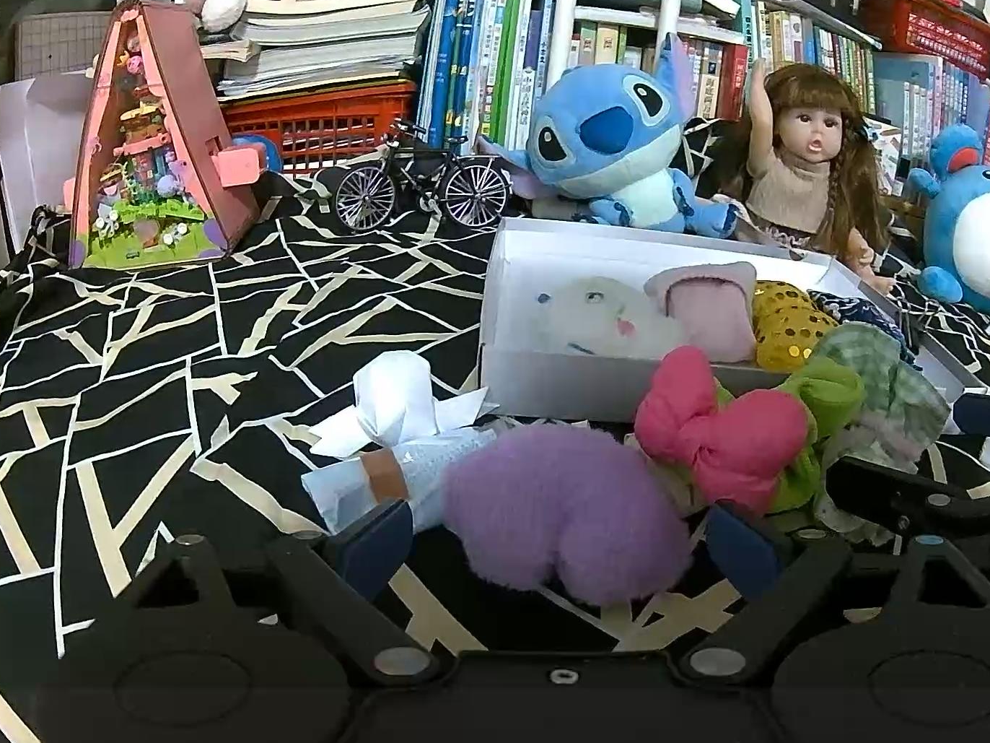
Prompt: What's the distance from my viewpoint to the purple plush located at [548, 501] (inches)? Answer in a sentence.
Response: Relative to the camera, the purple plush located at [548, 501] sits at a depth of 6.3 in.

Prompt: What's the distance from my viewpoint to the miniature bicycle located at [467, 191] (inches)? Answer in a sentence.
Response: Relative to the camera, the miniature bicycle located at [467, 191] sits at a depth of 20.3 in.

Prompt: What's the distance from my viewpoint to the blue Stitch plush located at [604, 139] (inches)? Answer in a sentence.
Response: Relative to the camera, the blue Stitch plush located at [604, 139] sits at a depth of 17.2 in.

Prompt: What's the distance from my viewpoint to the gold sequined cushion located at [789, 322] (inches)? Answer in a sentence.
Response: Relative to the camera, the gold sequined cushion located at [789, 322] sits at a depth of 11.7 in.

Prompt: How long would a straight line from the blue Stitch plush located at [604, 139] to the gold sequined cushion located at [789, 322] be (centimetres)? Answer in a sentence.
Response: The Euclidean distance from the blue Stitch plush located at [604, 139] to the gold sequined cushion located at [789, 322] measures 24.4 cm.

